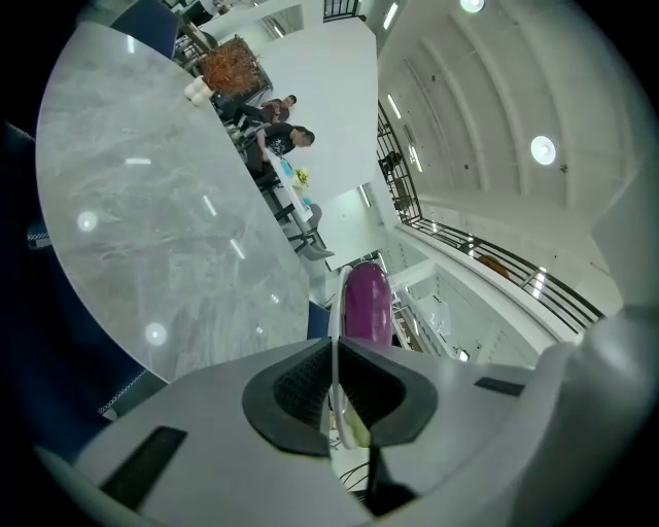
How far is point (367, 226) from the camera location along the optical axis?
577.6 cm

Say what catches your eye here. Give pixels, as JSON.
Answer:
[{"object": "eggplant", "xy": [366, 305]}]

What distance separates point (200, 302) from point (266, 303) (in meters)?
0.18

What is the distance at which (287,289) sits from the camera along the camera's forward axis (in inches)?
20.47

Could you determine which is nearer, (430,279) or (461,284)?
(461,284)

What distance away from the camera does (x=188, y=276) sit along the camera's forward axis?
203 millimetres

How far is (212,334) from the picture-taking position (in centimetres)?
20.2

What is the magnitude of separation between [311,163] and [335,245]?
3618mm

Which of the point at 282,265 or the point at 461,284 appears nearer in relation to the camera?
the point at 282,265

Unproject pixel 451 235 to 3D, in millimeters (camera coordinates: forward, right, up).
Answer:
(3632, 3273, 751)

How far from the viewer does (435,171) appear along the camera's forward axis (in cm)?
553.8

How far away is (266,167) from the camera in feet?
5.28

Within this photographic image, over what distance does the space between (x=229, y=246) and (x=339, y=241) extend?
571.6 centimetres

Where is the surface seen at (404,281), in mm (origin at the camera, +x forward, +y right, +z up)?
(2764, 1356, -357)

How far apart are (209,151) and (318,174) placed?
9.185 ft

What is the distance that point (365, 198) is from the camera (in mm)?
5298

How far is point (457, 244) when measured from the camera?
3325mm
